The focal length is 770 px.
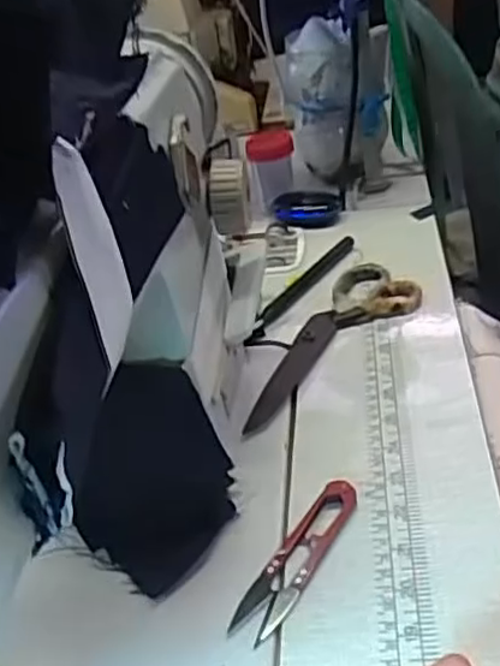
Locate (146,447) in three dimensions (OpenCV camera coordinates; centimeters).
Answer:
(-4.8, 5.3, 35.4)

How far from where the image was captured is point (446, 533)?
38.3cm

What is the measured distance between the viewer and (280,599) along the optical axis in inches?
14.24

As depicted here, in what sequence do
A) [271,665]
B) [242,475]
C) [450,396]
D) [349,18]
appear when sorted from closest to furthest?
[271,665], [242,475], [450,396], [349,18]

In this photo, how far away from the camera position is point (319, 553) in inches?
15.00

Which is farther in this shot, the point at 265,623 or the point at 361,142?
the point at 361,142

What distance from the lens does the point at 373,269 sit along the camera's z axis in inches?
23.83

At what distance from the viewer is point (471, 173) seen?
115.2cm

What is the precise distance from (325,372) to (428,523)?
147 millimetres

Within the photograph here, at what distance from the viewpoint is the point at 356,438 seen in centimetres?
45.5

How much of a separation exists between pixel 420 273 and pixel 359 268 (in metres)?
0.048

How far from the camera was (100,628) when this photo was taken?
0.355 metres

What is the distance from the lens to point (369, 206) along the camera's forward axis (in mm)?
735

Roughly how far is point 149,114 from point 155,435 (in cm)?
16.4

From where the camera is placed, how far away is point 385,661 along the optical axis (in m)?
0.328

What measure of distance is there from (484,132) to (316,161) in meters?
0.435

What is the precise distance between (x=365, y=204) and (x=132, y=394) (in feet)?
1.440

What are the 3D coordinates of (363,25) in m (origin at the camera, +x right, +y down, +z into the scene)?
(0.101, -0.271, 0.697)

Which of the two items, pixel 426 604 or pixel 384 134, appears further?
pixel 384 134

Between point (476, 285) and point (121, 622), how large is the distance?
1.004 meters

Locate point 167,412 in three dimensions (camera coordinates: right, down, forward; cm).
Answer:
(-3.9, 3.8, 36.8)

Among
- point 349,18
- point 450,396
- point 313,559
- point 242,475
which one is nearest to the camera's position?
point 313,559

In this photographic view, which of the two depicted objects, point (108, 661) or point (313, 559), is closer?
point (108, 661)
